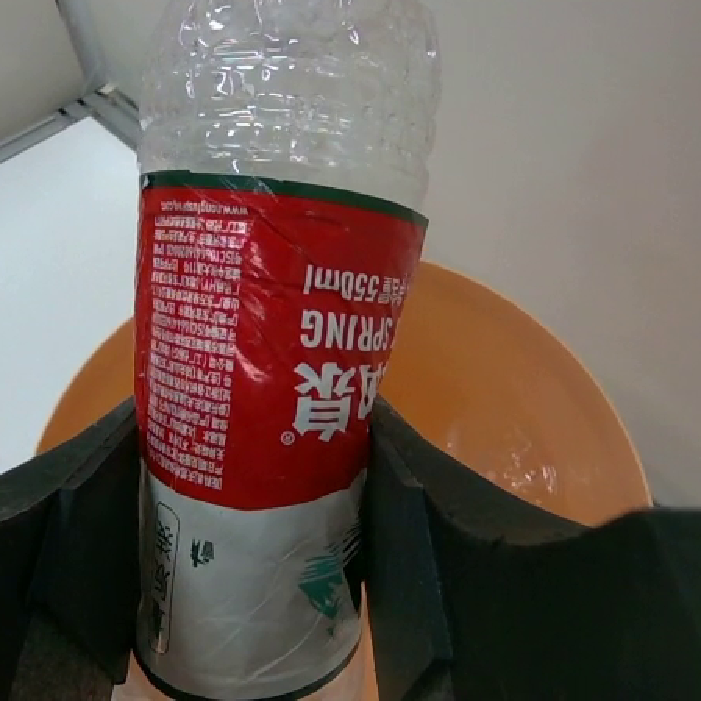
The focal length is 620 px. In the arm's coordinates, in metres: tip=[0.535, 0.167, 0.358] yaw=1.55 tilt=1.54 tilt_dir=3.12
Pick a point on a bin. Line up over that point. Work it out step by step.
Bin: pixel (517, 405)
Spot straight below the gripper: (256, 400)
Error right in the image: about 0.112 m
Error up in the image: about 0.072 m
Image right, in the arm's axes = (cos(yaw), sin(yaw)) = (cos(1.55), sin(1.55)) = (0.021, 1.000)
Image up, in the arm's axes = (-sin(yaw), cos(yaw)) = (-1.000, 0.021)
Move = error right * image right + error up * image up = 0.112 * (0.021, 1.000) + 0.072 * (-1.000, 0.021) = (-0.070, 0.114) m
Goal = tip + move = (0.535, 0.167) + (-0.070, 0.114) = (0.465, 0.281) m
Distance to move = sqrt((-0.070)^2 + 0.114^2) = 0.134 m
Lined up already (within 0.02 m)? 0.134 >= 0.02, so no
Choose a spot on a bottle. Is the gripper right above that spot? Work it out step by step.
Bottle: pixel (267, 342)
Spot straight below the gripper: (256, 400)
Error right in the image: about 0.006 m
Error up in the image: about -0.020 m (as if seen from straight overhead; perspective puts the point's pixel above the landing spot)
Image right, in the arm's axes = (cos(yaw), sin(yaw)) = (cos(1.55), sin(1.55)) = (0.021, 1.000)
Image up, in the arm's axes = (-sin(yaw), cos(yaw)) = (-1.000, 0.021)
Move = error right * image right + error up * image up = 0.006 * (0.021, 1.000) + (-0.020) * (-1.000, 0.021) = (0.020, 0.006) m
Goal = tip + move = (0.535, 0.167) + (0.020, 0.006) = (0.555, 0.173) m
Distance to move = sqrt(0.020^2 + 0.006^2) = 0.021 m
Lined up (within 0.02 m)? 0.021 >= 0.02, so no
